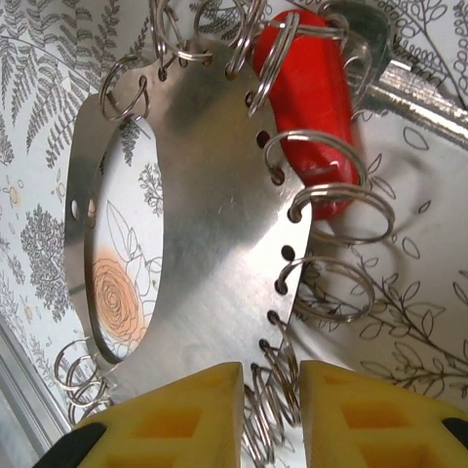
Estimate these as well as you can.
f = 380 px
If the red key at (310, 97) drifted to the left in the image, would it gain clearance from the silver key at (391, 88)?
Yes.
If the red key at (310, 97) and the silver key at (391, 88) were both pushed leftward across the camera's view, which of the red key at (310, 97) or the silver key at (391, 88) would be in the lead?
The red key.
